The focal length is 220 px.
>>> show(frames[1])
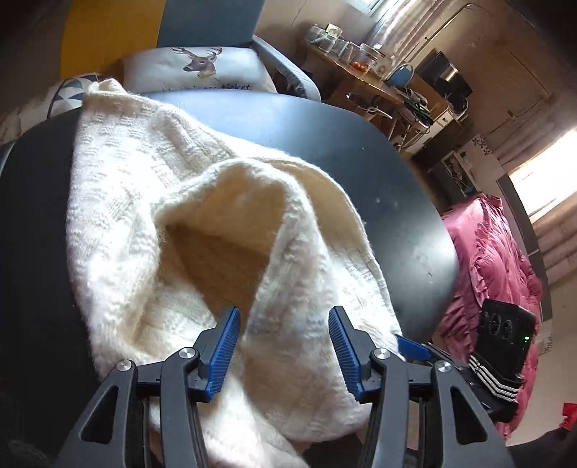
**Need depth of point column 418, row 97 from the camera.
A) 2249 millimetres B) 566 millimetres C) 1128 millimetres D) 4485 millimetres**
C

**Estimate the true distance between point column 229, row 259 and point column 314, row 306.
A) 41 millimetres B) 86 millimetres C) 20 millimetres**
B

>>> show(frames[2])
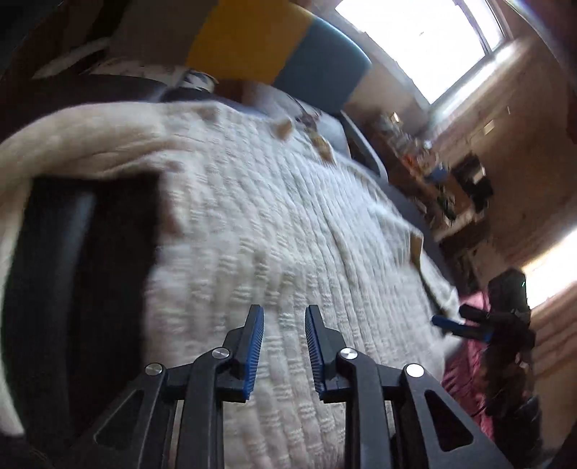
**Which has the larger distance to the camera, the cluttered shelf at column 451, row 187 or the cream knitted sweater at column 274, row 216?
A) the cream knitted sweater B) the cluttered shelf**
B

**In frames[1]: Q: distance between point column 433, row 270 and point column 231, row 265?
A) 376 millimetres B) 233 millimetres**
A

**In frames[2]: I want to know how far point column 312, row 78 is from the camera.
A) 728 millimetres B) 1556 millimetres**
A

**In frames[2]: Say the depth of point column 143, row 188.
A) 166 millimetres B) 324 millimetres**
A

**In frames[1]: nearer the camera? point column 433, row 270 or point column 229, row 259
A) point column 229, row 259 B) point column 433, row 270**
A

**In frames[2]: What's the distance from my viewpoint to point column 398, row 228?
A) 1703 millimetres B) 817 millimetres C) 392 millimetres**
C

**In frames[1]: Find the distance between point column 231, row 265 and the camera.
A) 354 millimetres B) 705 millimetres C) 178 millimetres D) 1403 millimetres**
C

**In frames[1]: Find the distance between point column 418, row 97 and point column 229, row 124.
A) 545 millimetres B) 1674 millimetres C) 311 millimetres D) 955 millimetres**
B

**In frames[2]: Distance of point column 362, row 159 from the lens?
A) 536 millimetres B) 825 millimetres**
B

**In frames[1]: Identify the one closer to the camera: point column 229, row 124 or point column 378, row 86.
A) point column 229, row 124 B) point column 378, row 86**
A

